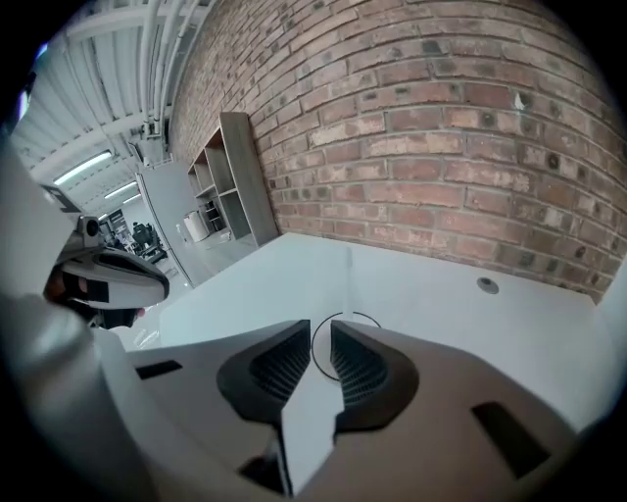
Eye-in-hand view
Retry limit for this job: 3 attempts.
[request] Depth reading at the brick wall at (441,148), in cm?
[reply] roughly 22.0 cm
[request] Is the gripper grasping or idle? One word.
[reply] Idle
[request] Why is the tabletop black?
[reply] The tabletop isn't black; it is white.
[request] What's the depth of the spot at (348,283) in this frame, in cm?
[reply] roughly 33.6 cm
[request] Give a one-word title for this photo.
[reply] Gripper
[request] The spot at pixel (387,284) is how far from the camera, in cm?
[reply] roughly 30.8 cm
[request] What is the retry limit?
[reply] 3 attempts
